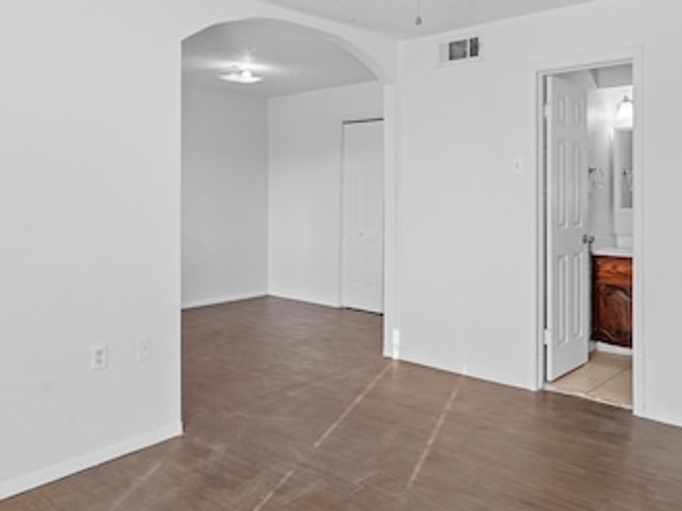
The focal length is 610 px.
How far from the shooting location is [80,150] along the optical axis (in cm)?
307

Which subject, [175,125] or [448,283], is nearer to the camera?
[175,125]

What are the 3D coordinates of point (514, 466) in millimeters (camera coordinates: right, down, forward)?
(871, 1030, 3071)

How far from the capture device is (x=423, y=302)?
4.69 metres

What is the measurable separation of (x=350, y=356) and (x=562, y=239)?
1935 millimetres

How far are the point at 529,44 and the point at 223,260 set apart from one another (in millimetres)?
4697

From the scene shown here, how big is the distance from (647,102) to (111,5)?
301 cm

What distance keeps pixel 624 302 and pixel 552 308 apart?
3.08ft

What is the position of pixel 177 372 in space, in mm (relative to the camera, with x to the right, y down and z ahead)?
(-886, 633, 3580)

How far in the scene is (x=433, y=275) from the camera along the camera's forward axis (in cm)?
460

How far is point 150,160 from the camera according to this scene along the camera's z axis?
11.0 feet

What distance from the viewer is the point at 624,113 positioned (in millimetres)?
4950

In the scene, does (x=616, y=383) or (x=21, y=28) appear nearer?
(x=21, y=28)

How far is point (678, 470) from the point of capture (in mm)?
2938

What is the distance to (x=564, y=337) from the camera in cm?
432

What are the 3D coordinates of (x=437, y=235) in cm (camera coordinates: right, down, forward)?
(74, -16, 453)

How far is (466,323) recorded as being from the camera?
444cm

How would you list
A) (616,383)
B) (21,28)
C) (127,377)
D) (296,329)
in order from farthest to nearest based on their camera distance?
(296,329) → (616,383) → (127,377) → (21,28)

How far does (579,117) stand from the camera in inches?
172

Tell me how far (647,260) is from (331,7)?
2.48m

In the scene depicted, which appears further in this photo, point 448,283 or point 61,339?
point 448,283

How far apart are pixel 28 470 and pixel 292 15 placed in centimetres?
286

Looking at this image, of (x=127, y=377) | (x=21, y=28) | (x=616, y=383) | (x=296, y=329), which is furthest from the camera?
(x=296, y=329)
